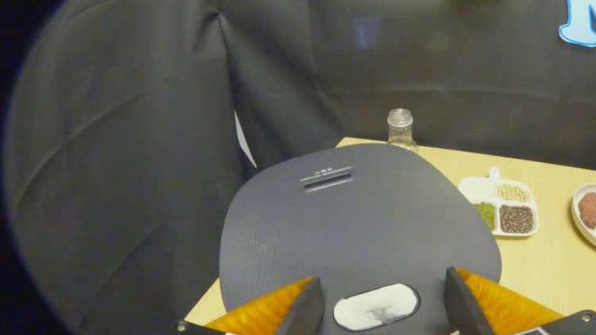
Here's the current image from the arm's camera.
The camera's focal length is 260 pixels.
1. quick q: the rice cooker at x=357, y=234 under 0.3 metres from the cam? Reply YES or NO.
YES
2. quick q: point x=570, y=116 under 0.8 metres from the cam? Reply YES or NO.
YES
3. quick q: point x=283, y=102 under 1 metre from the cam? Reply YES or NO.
YES
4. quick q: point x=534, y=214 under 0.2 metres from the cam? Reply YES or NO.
NO
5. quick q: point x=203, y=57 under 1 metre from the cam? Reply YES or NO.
YES
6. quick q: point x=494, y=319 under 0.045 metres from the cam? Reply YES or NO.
NO
